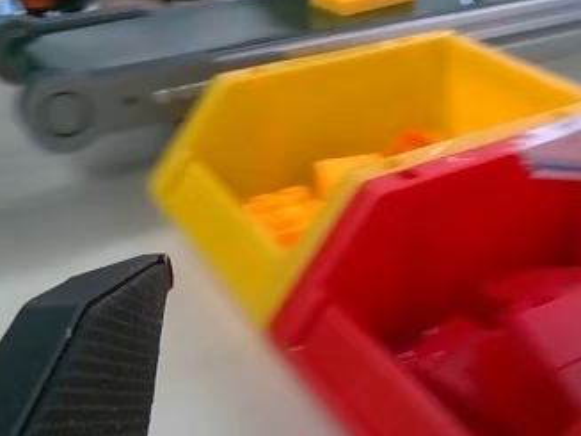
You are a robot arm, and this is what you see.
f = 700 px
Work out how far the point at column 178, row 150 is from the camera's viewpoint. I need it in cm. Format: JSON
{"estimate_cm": 33.5}
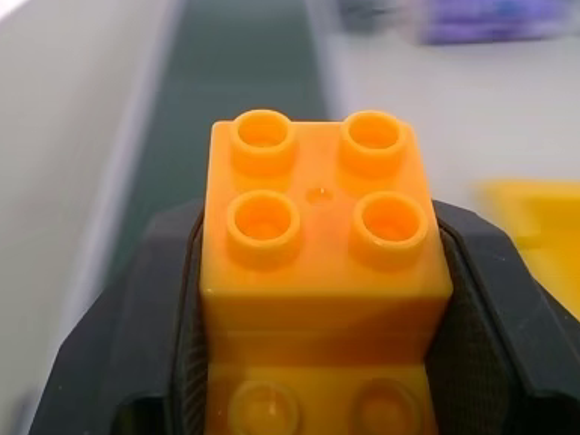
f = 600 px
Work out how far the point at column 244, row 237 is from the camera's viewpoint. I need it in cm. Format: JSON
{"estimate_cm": 7.3}
